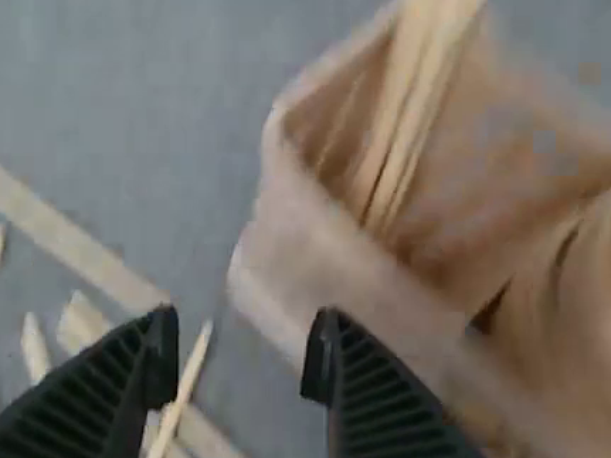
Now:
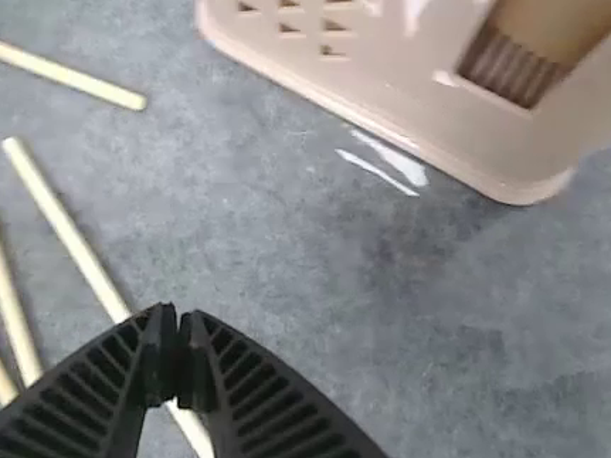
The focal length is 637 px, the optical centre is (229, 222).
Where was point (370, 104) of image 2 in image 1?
hidden
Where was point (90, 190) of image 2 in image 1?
hidden
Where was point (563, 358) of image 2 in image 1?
out of view
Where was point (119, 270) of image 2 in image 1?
hidden
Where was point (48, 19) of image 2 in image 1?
[116, 230]
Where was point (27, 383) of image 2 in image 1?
out of view
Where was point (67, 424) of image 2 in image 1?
on the gripper
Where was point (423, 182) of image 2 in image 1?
hidden
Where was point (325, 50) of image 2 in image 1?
hidden
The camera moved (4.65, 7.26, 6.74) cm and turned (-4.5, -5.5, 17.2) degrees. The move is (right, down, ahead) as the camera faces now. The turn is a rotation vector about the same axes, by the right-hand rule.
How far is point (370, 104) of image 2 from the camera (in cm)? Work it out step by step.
Match in image 1: hidden, so can't triangulate
Depth ~ 21.6 cm
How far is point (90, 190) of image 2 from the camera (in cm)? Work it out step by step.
Match in image 1: hidden, so can't triangulate
Depth ~ 23.8 cm
